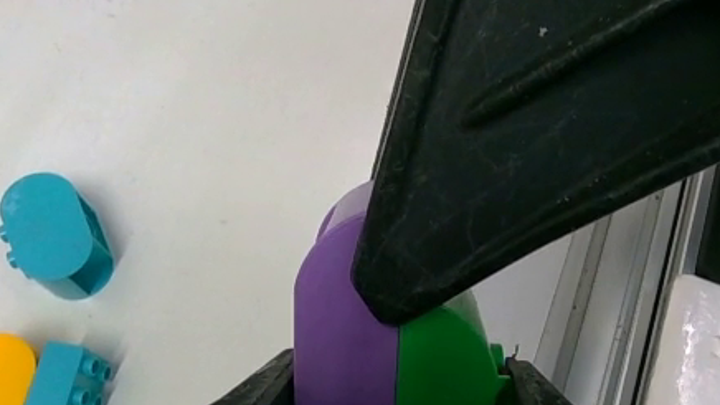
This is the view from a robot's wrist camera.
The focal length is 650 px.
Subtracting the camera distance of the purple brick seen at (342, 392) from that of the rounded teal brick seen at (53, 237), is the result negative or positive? Positive.
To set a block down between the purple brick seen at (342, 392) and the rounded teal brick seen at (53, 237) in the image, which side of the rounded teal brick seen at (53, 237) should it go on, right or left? Right.
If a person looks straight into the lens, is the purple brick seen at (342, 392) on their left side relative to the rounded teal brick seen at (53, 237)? Yes.
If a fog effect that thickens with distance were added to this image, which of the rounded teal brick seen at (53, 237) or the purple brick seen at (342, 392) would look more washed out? The rounded teal brick.
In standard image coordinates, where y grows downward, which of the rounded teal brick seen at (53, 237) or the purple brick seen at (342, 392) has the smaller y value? The rounded teal brick.
